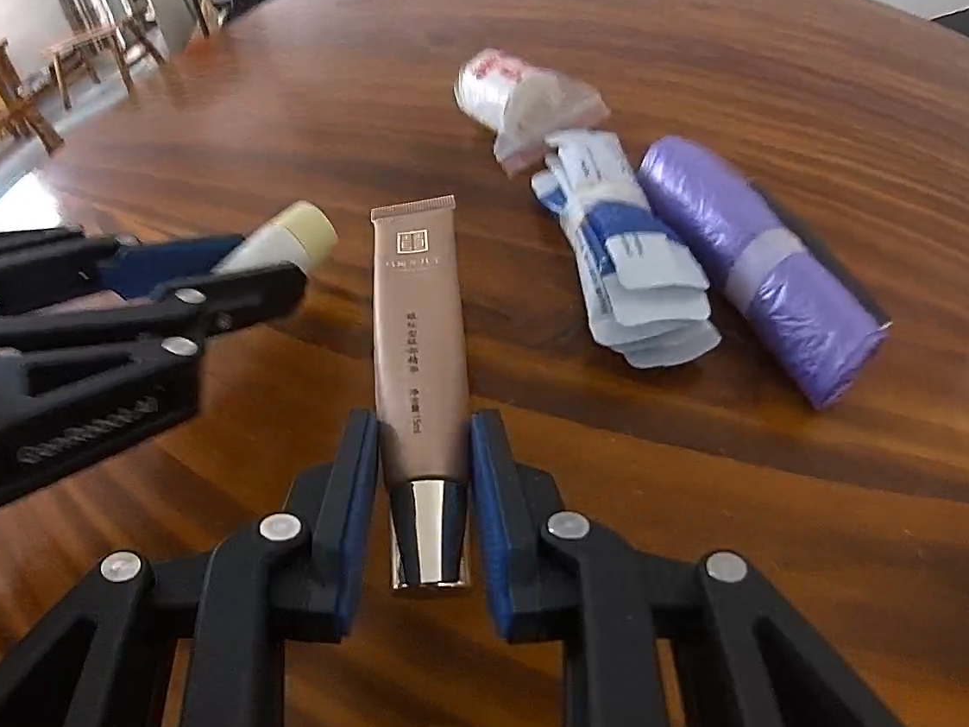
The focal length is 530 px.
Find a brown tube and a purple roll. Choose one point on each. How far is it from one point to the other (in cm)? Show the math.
Brown tube: at (418, 323), depth ~ 13.1 cm
Purple roll: at (762, 267), depth ~ 12.4 cm
Offset in the image plane ~ 9.5 cm
Depth offset = 13.1 - 12.4 = 0.7 cm
Straight-line distance = sqrt(offset in the image plane**2 + depth offset**2) = sqrt(9.5**2 + 0.7**2) = 9.5 cm
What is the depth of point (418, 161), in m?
0.236
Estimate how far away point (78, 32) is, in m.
2.900
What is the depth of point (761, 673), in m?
0.042
